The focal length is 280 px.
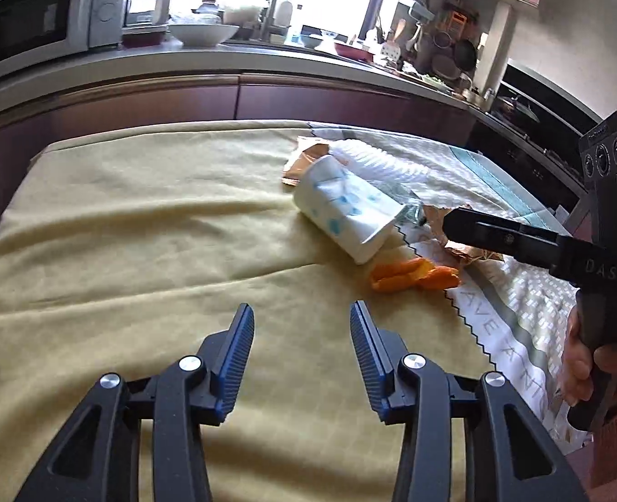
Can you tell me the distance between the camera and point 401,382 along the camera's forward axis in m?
0.075

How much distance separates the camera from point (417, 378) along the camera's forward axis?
72 millimetres

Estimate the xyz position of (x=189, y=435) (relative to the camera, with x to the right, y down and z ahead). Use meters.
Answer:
(-0.028, 0.045, 0.052)

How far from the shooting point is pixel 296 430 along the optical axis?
115 millimetres

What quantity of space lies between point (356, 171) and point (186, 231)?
0.161m

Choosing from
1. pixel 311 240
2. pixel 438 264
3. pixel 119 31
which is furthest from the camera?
pixel 119 31

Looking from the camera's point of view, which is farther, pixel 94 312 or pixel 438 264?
pixel 438 264

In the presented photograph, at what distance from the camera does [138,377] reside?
10.8 cm

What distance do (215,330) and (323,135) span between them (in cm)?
31.7

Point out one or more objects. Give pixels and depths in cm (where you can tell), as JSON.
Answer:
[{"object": "patterned mat", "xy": [526, 308], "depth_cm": 22.4}, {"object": "yellow tablecloth", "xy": [139, 240], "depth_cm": 17.2}, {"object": "microwave", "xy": [39, 21]}, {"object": "orange peel", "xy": [412, 279], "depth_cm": 19.8}]

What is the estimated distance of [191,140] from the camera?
288 millimetres

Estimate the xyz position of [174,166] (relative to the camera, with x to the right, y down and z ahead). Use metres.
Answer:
(-0.132, -0.082, 0.244)

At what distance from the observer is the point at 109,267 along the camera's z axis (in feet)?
0.488

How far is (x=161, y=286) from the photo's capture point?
6.03 inches

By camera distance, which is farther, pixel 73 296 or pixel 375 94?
pixel 375 94

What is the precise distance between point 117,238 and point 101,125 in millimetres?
392

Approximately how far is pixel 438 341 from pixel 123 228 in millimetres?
240

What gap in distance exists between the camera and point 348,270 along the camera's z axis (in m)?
0.204
